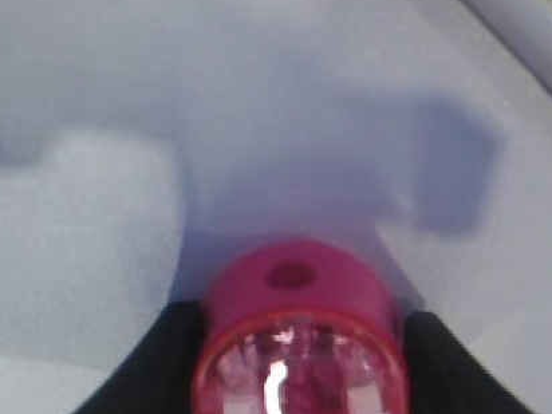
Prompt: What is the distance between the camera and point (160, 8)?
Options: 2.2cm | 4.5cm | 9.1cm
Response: 9.1cm

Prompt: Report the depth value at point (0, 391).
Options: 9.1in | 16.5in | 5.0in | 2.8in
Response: 5.0in

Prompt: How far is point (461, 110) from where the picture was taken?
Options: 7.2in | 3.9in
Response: 3.9in

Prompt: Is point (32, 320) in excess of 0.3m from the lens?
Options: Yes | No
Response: No

